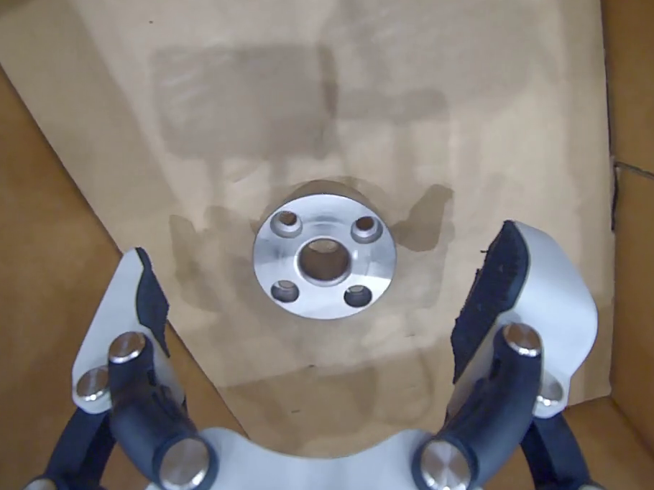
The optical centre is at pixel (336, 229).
<question>Determine the vector, in cm, from the camera's origin to the round steel flange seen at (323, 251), with components along x right, y down, z forward.</question>
<answer>(-0.4, 0.8, 14.3)</answer>
